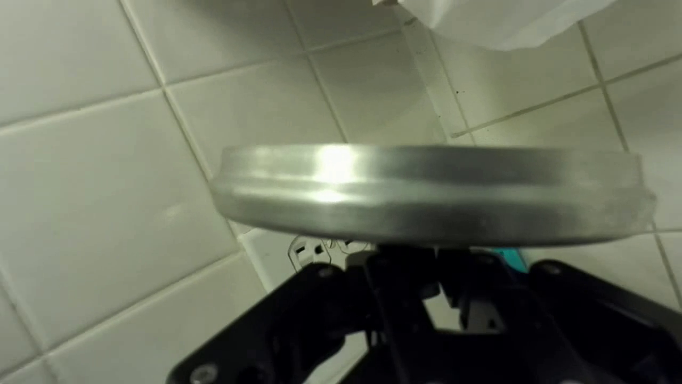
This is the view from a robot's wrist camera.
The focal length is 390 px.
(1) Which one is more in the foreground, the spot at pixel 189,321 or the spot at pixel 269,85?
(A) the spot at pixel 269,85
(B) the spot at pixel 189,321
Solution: (B) the spot at pixel 189,321
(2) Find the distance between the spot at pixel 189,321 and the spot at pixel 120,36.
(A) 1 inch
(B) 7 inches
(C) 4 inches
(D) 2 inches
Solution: (B) 7 inches
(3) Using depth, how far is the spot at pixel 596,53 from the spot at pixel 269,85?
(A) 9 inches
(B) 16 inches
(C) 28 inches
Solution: (A) 9 inches
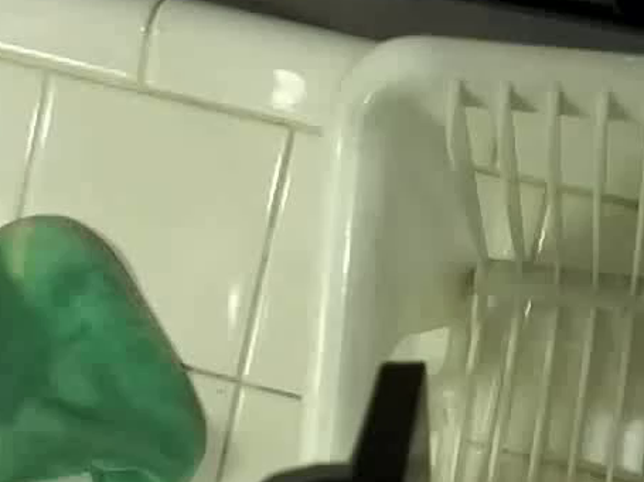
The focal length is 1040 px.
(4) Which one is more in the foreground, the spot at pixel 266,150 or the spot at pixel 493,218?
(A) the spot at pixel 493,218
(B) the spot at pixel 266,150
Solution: (A) the spot at pixel 493,218
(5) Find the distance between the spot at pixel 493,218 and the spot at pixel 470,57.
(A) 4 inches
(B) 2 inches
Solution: (A) 4 inches
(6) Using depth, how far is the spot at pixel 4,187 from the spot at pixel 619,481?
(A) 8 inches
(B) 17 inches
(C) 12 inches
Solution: (C) 12 inches
